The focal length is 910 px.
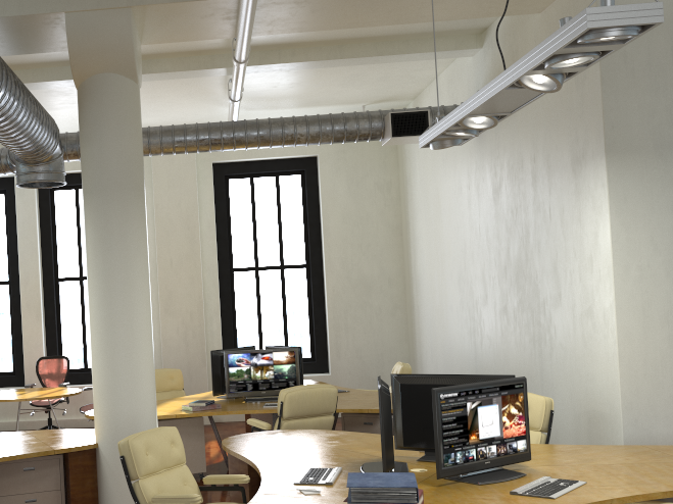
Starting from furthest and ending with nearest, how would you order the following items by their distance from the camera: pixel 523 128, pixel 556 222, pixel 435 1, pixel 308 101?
1. pixel 308 101
2. pixel 523 128
3. pixel 556 222
4. pixel 435 1

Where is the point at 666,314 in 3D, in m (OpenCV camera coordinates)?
(2.31, 0.47, 7.28)

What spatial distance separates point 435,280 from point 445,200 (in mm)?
1188

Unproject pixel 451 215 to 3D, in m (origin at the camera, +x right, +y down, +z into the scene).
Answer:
(1.31, -0.42, 11.41)

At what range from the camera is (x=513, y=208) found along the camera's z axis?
9289 millimetres

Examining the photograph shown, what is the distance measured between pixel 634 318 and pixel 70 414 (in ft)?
28.8

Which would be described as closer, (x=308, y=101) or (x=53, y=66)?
(x=53, y=66)

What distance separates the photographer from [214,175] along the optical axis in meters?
14.0

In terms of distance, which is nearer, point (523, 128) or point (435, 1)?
point (435, 1)

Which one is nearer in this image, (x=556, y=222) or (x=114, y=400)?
(x=114, y=400)

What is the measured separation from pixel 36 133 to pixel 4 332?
12435 mm

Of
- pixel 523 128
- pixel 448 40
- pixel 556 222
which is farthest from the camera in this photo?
pixel 448 40

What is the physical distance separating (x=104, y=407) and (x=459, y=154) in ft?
18.4

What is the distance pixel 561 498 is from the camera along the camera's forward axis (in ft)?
16.4

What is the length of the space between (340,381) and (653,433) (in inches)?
277

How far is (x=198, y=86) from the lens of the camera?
10931 millimetres

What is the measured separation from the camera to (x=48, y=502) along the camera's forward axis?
6992mm

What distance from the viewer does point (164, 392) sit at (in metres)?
11.1

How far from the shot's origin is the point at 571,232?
796 centimetres

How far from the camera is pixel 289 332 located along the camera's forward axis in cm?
2181

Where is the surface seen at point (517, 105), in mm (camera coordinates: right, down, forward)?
(1008, -844, 5698)

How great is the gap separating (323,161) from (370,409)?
5931 mm

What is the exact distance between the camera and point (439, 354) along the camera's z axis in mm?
12276
